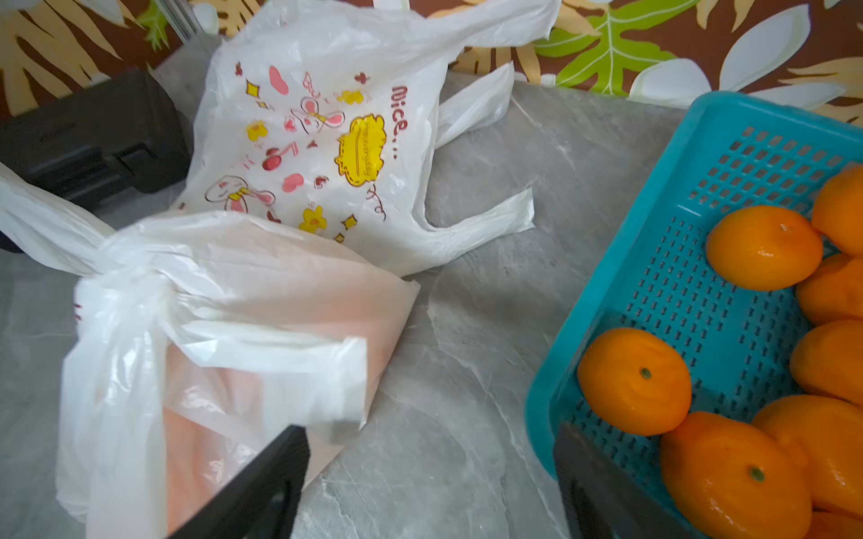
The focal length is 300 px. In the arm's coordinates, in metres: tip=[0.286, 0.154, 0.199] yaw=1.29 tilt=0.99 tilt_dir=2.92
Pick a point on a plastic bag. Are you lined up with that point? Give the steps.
Plastic bag: pixel (322, 124)
Spot straight below the gripper: (448, 451)
Offset right in the picture ~ -0.159 m
Offset up in the picture ~ 0.348 m
Picture right, in the arm's axes = (cos(yaw), sin(yaw)) = (cos(1.29), sin(1.29)) = (0.277, 0.961)
Picture up, in the arm's axes = (-sin(yaw), cos(yaw)) = (-0.961, 0.277)
Move = offset right * picture right + offset up * picture up = -0.159 * (0.277, 0.961) + 0.348 * (-0.961, 0.277) = (-0.378, -0.056) m
Target = tip + move = (0.286, 0.154) + (-0.378, -0.056) = (-0.092, 0.098) m
Distance to move = sqrt((-0.378)**2 + (-0.056)**2) = 0.382 m
Lined up (within 0.02 m)? 0.382 >= 0.02, so no
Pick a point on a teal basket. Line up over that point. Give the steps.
Teal basket: pixel (750, 152)
Spot straight below the gripper: (448, 451)
Offset right in the picture ~ 0.289 m
Offset up in the picture ~ 0.230 m
Picture right, in the arm's axes = (cos(yaw), sin(yaw)) = (cos(1.29), sin(1.29)) = (0.277, 0.961)
Picture up, in the arm's axes = (-sin(yaw), cos(yaw)) = (-0.961, 0.277)
Move = offset right * picture right + offset up * picture up = 0.289 * (0.277, 0.961) + 0.230 * (-0.961, 0.277) = (-0.141, 0.341) m
Target = tip + move = (0.286, 0.154) + (-0.141, 0.341) = (0.145, 0.495) m
Distance to move = sqrt((-0.141)**2 + 0.341**2) = 0.369 m
Already lined up (within 0.02 m)? 0.369 >= 0.02, so no
